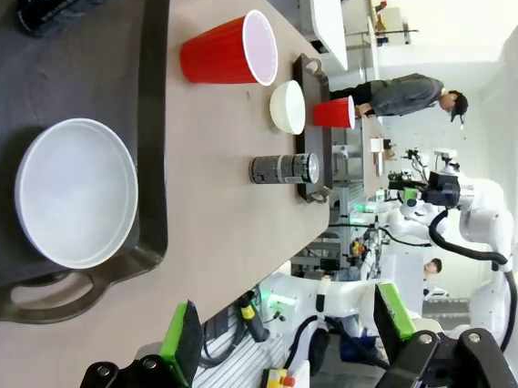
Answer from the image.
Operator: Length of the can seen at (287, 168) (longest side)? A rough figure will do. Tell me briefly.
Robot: It measures roughly 0.12 m.
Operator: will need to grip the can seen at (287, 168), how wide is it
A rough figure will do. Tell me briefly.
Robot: I'd say 0.05 m.
